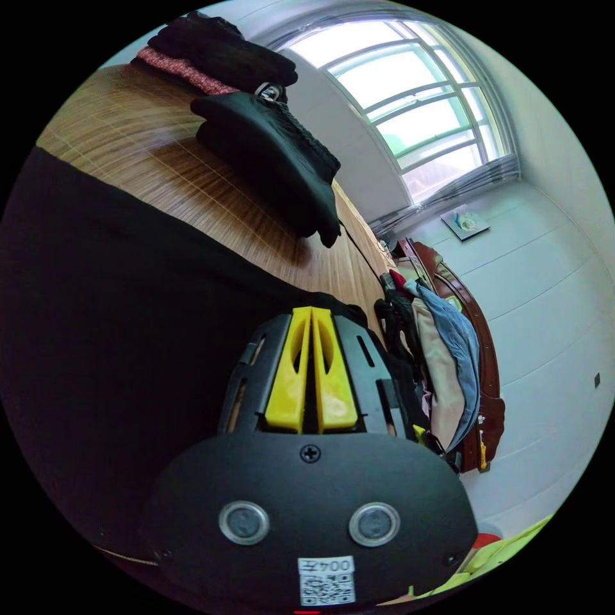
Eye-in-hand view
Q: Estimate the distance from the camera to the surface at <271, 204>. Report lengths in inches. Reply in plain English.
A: The distance between the lens and the surface at <271, 204> is 14.6 in.
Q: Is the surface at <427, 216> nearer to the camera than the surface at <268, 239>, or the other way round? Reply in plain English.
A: For the surface at <268, 239> versus the surface at <427, 216>, closer to the camera is the surface at <268, 239>.
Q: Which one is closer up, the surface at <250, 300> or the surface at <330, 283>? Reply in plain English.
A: Between the surface at <250, 300> and the surface at <330, 283>, the one closer to the camera is the surface at <250, 300>.
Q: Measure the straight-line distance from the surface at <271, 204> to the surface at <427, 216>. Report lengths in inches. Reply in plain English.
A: The straight-line distance between the surface at <271, 204> and the surface at <427, 216> is 148.9 in.
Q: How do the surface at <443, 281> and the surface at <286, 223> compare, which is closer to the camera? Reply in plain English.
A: In the depth comparison of the surface at <443, 281> and the surface at <286, 223>, the closer one is the surface at <286, 223>.
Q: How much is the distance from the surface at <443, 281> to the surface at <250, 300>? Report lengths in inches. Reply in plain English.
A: The distance from the surface at <443, 281> to the surface at <250, 300> is 111.7 in.
